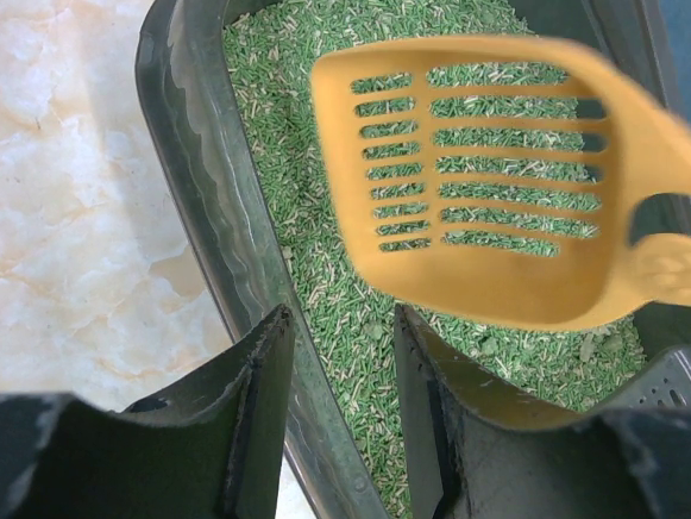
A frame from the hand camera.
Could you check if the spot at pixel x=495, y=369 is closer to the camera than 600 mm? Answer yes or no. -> yes
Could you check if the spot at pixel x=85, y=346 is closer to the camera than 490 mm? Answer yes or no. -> yes
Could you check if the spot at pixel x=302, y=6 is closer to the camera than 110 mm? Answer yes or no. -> no
